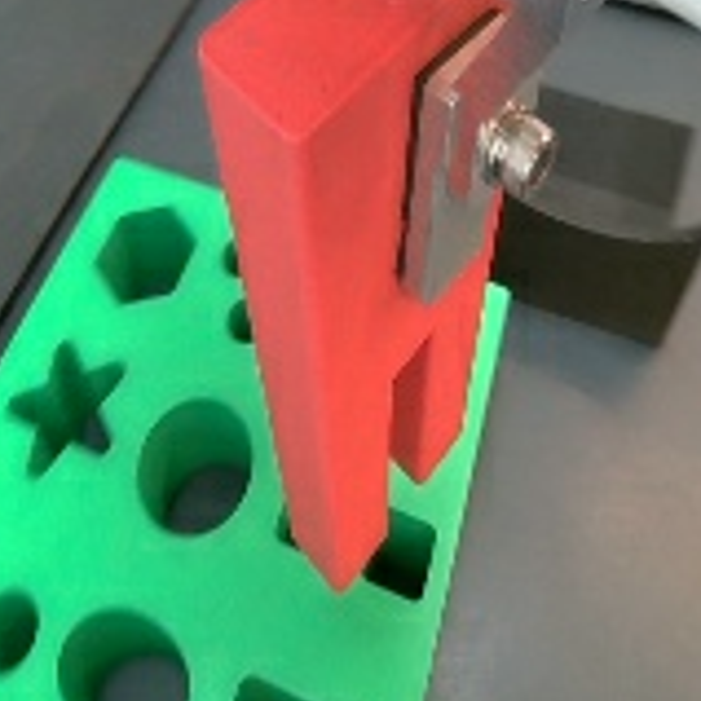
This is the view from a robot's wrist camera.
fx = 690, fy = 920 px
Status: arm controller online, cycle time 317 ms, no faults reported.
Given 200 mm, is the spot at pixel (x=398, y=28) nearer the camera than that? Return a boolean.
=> True
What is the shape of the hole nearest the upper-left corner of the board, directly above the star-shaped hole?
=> Hexagon
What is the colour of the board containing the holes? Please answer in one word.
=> Green
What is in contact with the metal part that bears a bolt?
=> A red forked piece
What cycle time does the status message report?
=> 317 ms
